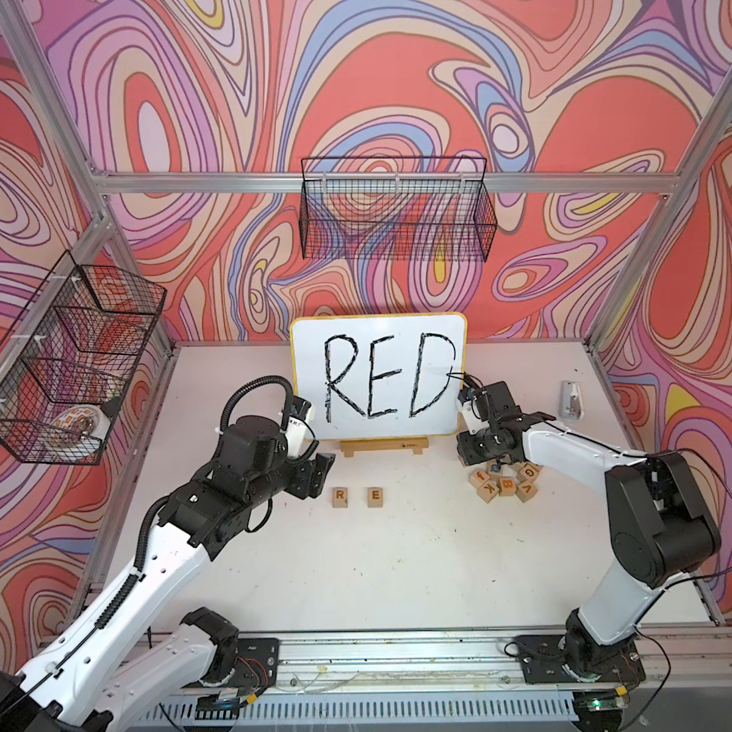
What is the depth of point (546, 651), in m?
0.753
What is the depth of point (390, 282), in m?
1.127
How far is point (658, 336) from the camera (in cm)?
100.2
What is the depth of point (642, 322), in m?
1.056
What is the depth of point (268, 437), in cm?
55.4
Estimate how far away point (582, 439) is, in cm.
60.4
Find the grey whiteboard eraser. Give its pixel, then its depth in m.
(571, 394), 1.086 m
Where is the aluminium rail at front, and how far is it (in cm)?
(670, 661), 66.7 cm
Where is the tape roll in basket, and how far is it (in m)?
(89, 419), 0.729 m
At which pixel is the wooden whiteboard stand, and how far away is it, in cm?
(348, 447), 96.7 cm
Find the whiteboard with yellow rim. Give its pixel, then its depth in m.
(362, 376), 0.914 m
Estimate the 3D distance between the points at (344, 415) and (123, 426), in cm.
53.8
